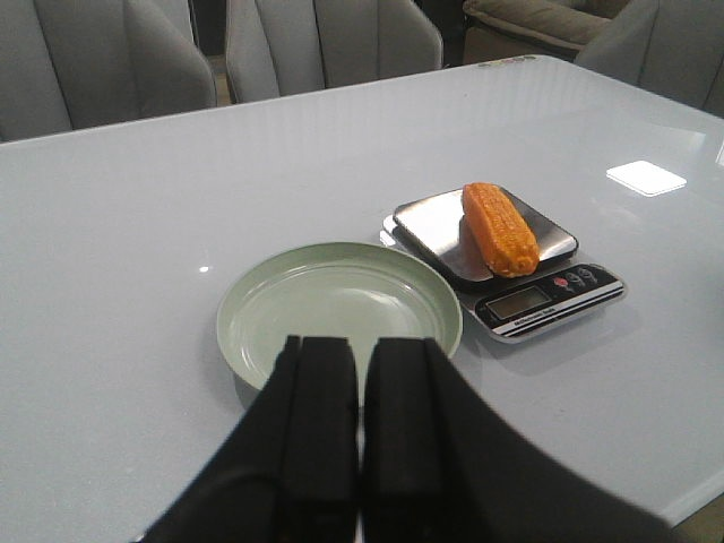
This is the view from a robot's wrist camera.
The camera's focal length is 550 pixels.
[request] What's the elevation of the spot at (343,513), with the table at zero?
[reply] 262 mm
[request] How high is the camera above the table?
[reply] 332 mm
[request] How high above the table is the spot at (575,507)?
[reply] 270 mm
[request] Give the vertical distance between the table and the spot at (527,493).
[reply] 270 mm
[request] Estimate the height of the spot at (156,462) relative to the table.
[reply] 0 mm
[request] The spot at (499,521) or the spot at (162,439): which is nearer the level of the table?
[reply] The spot at (162,439)
